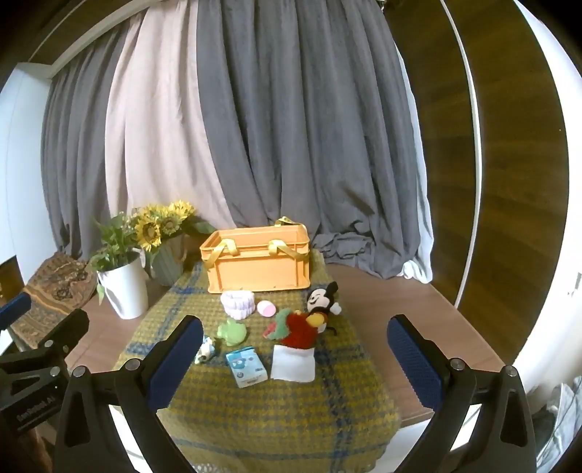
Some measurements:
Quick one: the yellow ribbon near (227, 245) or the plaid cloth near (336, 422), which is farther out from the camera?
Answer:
The yellow ribbon
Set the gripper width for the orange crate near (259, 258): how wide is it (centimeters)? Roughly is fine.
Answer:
Approximately 27 cm
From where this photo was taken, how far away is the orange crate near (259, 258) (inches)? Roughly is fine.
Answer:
Approximately 23 in
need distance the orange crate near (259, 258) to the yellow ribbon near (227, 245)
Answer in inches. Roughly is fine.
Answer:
Approximately 4 in
